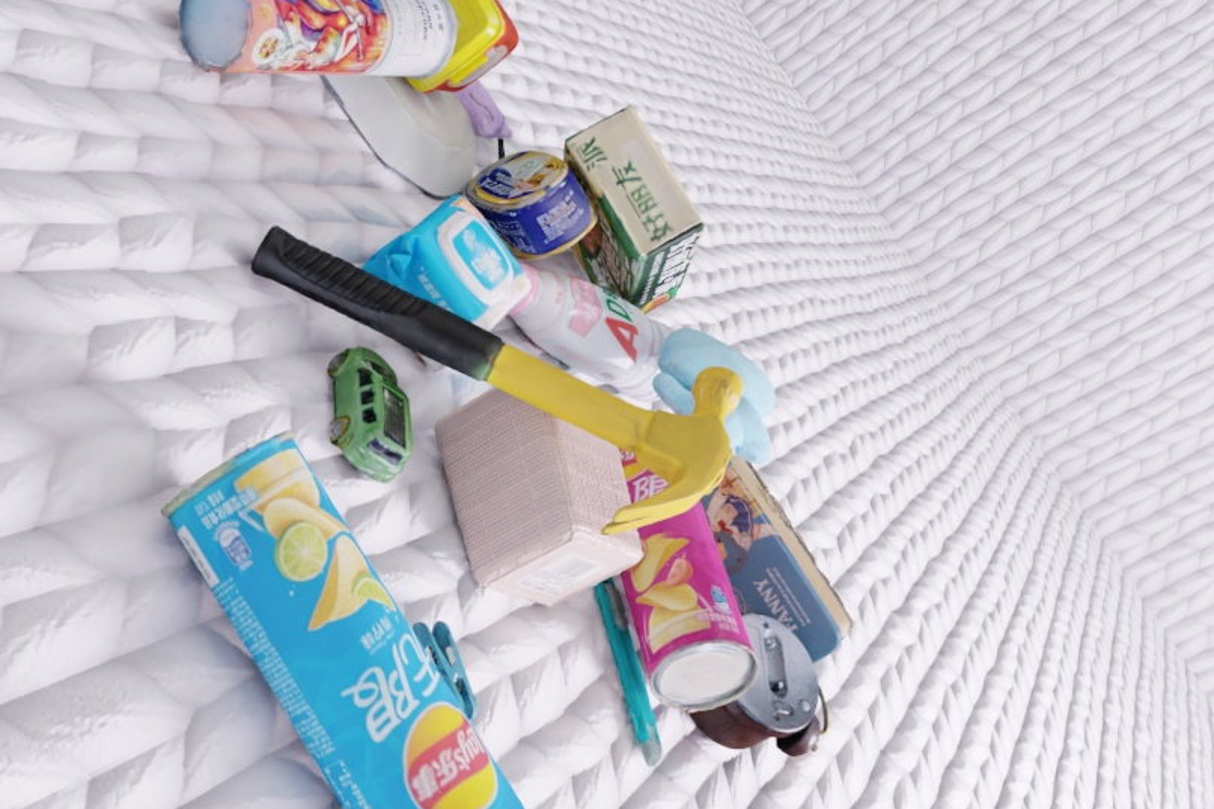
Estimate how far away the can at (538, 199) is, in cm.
107.8
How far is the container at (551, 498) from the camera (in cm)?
84.6
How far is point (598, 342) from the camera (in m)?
1.06
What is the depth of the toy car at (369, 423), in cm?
80.1
